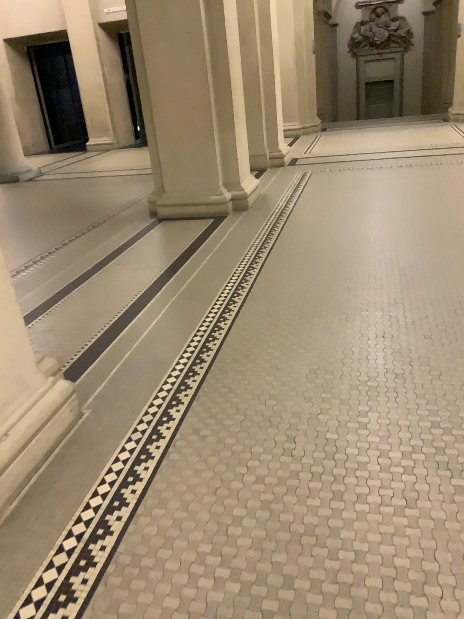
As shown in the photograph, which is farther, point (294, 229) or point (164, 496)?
point (294, 229)

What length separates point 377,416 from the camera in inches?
83.8

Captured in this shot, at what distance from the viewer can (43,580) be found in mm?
1573

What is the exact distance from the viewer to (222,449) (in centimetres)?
204

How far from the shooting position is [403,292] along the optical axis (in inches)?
126

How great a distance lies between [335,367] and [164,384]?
2.77ft

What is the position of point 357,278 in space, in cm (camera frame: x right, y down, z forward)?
(86, -17, 349)

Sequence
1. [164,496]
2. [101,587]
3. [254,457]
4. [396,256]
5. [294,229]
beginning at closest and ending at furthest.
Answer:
[101,587]
[164,496]
[254,457]
[396,256]
[294,229]

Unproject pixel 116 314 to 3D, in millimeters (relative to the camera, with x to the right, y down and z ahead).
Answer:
(-751, 76, 3359)

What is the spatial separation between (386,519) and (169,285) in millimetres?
2465

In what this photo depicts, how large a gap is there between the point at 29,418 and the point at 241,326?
1.35 meters

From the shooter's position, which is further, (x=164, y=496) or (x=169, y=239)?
(x=169, y=239)

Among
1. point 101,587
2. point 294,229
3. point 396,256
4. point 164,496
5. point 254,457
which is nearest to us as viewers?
point 101,587

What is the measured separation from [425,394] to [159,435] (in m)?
1.16

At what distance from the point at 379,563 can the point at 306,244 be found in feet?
9.90

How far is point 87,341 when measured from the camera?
119 inches

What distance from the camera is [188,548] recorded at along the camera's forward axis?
1.62 meters

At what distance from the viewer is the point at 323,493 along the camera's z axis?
1.78m

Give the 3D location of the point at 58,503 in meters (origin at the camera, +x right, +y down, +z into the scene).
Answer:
(-0.63, 0.72, 1.86)

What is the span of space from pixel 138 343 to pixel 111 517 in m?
1.29

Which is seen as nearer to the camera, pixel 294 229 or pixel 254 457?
pixel 254 457

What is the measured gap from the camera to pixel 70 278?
412 cm

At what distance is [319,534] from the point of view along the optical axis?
1.62 m
